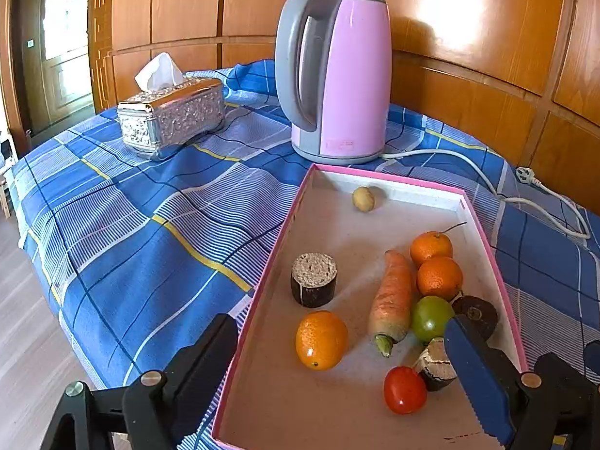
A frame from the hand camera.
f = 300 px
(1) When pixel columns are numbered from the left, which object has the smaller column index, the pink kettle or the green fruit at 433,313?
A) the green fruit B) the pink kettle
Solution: B) the pink kettle
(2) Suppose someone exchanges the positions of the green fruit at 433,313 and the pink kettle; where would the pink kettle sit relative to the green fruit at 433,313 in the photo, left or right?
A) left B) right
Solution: B) right
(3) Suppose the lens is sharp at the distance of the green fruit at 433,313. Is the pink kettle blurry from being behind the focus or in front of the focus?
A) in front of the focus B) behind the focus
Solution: B) behind the focus
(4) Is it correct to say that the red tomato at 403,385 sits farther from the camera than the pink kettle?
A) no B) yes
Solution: A) no
